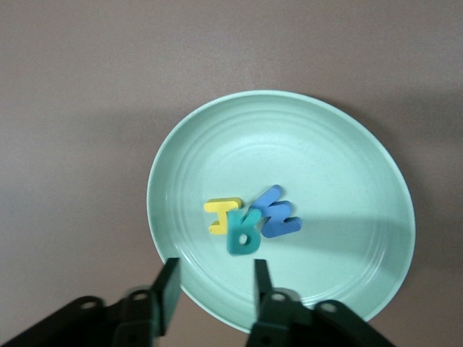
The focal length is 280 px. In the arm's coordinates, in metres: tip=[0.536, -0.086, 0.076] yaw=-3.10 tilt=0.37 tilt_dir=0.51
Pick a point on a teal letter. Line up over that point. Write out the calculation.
Teal letter: at (244, 236)
Spot straight below the gripper: (248, 233)
Offset right in the image ≈ -0.005 m
Offset up in the image ≈ -0.006 m
Image right, in the arm's axes = (cos(yaw), sin(yaw)) = (cos(-3.10), sin(-3.10)) = (-0.999, -0.042)
Image up, in the arm's axes = (-sin(yaw), cos(yaw)) = (0.042, -0.999)
Move = offset right * image right + offset up * image up = -0.005 * (-0.999, -0.042) + (-0.006) * (0.042, -0.999) = (0.005, 0.006) m
Goal = tip + move = (0.536, -0.086) + (0.005, 0.006) = (0.541, -0.080) m
Distance to move = sqrt(0.005^2 + 0.006^2) = 0.008 m
Lined up before moving (within 0.02 m)? 0.008 < 0.02, so yes
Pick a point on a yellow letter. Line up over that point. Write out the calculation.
Yellow letter: at (221, 215)
Spot straight below the gripper: (248, 233)
Offset right in the image ≈ -0.024 m
Offset up in the image ≈ 0.012 m
Image right, in the arm's axes = (cos(yaw), sin(yaw)) = (cos(-3.10), sin(-3.10)) = (-0.999, -0.042)
Image up, in the arm's axes = (-sin(yaw), cos(yaw)) = (0.042, -0.999)
Move = offset right * image right + offset up * image up = -0.024 * (-0.999, -0.042) + 0.012 * (0.042, -0.999) = (0.024, -0.011) m
Goal = tip + move = (0.536, -0.086) + (0.024, -0.011) = (0.560, -0.097) m
Distance to move = sqrt(0.024^2 + (-0.011)^2) = 0.026 m
Lined up before moving (within 0.02 m)? 0.026 >= 0.02, so no
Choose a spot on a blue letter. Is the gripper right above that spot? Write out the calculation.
Blue letter: at (275, 214)
Spot straight below the gripper: (248, 233)
Offset right in the image ≈ 0.022 m
Offset up in the image ≈ 0.018 m
Image right, in the arm's axes = (cos(yaw), sin(yaw)) = (cos(-3.10), sin(-3.10)) = (-0.999, -0.042)
Image up, in the arm's axes = (-sin(yaw), cos(yaw)) = (0.042, -0.999)
Move = offset right * image right + offset up * image up = 0.022 * (-0.999, -0.042) + 0.018 * (0.042, -0.999) = (-0.021, -0.019) m
Goal = tip + move = (0.536, -0.086) + (-0.021, -0.019) = (0.515, -0.105) m
Distance to move = sqrt((-0.021)^2 + (-0.019)^2) = 0.028 m
Lined up (within 0.02 m)? 0.028 >= 0.02, so no
